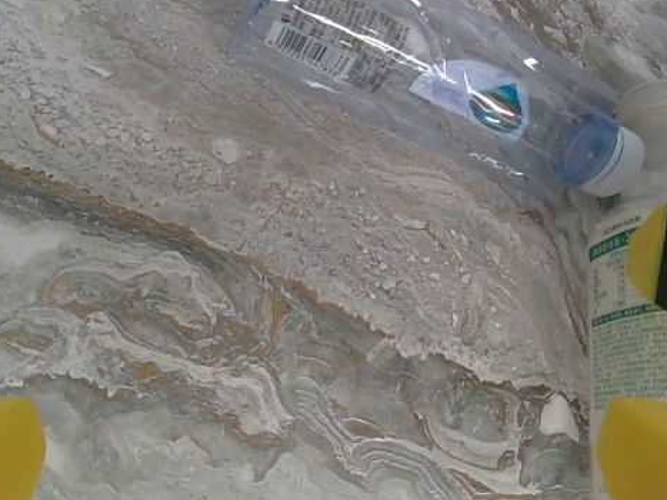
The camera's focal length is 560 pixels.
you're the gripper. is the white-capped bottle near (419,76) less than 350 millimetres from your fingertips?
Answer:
Yes
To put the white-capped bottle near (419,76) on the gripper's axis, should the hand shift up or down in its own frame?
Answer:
Up
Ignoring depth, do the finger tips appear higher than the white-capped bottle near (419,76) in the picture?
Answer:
No
